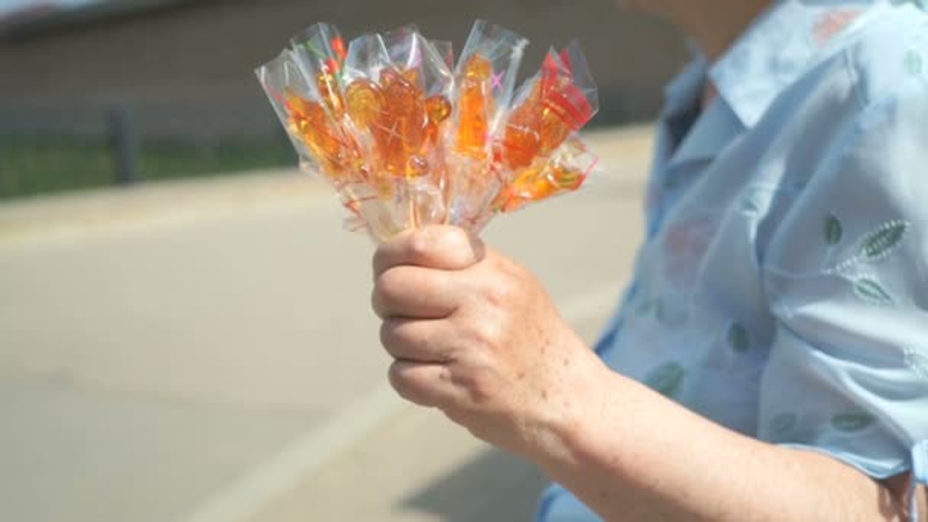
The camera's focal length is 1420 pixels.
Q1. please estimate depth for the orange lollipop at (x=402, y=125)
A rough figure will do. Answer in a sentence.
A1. Judging by eye, the orange lollipop at (x=402, y=125) is 0.78 m from the camera.

